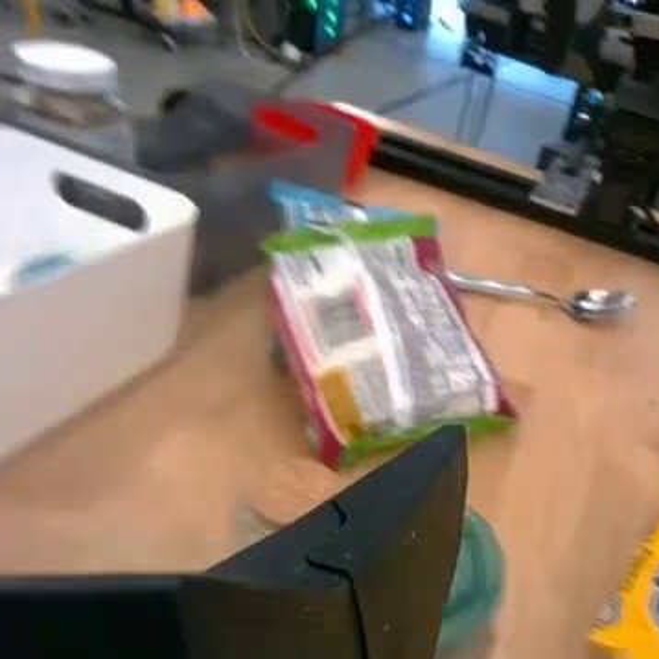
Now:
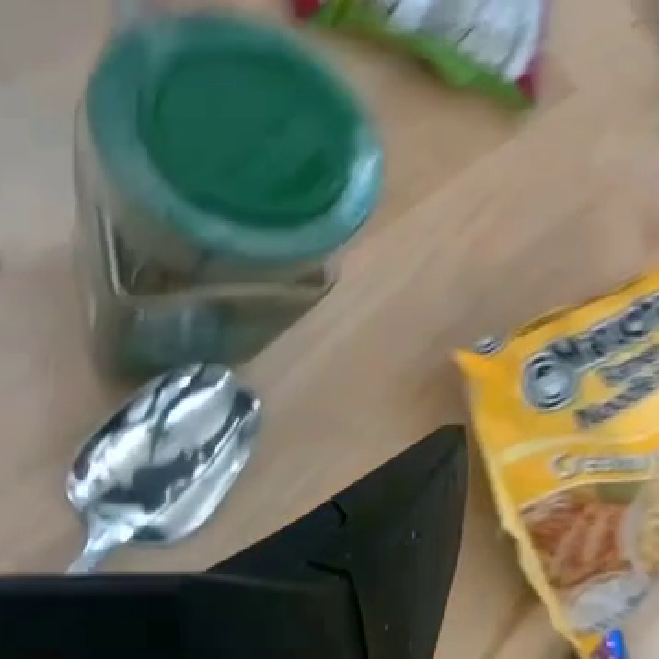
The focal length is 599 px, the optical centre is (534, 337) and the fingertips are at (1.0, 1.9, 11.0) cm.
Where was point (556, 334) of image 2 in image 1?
[653, 569]
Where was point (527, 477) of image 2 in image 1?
out of view
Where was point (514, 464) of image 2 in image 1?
out of view
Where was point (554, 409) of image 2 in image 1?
out of view
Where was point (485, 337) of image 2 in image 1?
[602, 609]
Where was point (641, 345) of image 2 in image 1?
out of view
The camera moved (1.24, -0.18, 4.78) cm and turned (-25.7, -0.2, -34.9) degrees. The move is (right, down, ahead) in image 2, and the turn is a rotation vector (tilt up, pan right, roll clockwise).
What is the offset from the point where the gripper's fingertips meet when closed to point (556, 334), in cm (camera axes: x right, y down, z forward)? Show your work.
Match in image 1: (653, 569)
Lens distortion: small
Corrected for the turn = (653, 569) rotated by (25.7, 0.2, 34.9) degrees = (580, 329)
Parallax in x = 580 - 556 = 24 px
Pixels from centre = 580 - 534 = 46 px
Depth = (focal length * move right - pixels from centre * move ahead) / parallax = (599 * 1.24 - 46 * 4.78) / 24 = (742.76 - 219.88) / 24 = 522.88 / 24 = 21.8 cm
Right of the camera = (x - centre x) * depth / focal length = (556 - 534) * 21.8 / 599 = 0.8 cm
Down from the camera = (y - centre y) * depth / focal length = (334 - 337) * 21.8 / 599 = -0.1 cm
From the fingertips = (right, down, depth) - fingertips = (0.8, -0.1, 21.8) - (1.0, 1.9, 11.0) = (-0.2, -2.0, 10.8) cm
Between the fingers? no
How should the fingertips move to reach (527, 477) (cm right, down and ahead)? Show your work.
Match in image 1: out of view, so can't triangulate
Estimated depth ~ 20.8 cm
Right of the camera = (x - centre x) * depth / focal length = (527 - 534) * 20.8 / 599 = -0.2 cm
Down from the camera = (y - centre y) * depth / focal length = (477 - 337) * 20.8 / 599 = 4.9 cm
From the fingertips = (right, down, depth) - fingertips = (-0.2, 4.9, 20.8) - (1.0, 1.9, 11.0) = (-1.2, 3.0, 9.8) cm
Between the fingers? no
